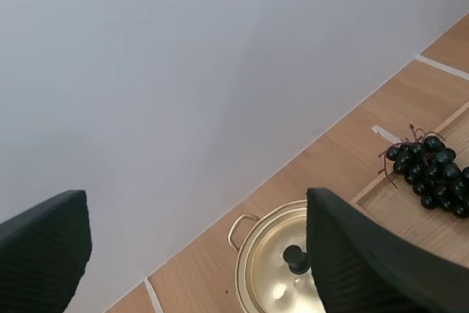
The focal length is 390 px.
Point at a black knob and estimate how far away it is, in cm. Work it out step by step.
Location: (295, 258)
Endpoints: (285, 249), (306, 270)
Apparent size = sqrt((306 - 285)^2 + (270 - 249)^2) = 30 px
Actual size ≈ 3.4 cm
Depth = focal length * actual size / apparent size = 390 * 3.4 / 30 = 44.2 cm
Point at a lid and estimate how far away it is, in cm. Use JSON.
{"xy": [277, 295], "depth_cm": 44.3}
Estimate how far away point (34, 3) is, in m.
0.380
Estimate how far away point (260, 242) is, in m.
0.503
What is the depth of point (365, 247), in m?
0.075
